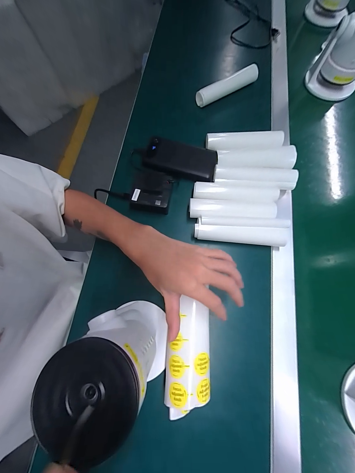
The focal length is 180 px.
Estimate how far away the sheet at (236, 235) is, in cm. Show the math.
Edge pixels: (194, 233), (288, 238)
True size ≈ 17.4 cm
Size in pixels = √((288 - 194)² + (238 - 233)²) = 94 px
Depth = focal length × true size / size in pixels = 180 × 17.4 / 94 = 33.3 cm
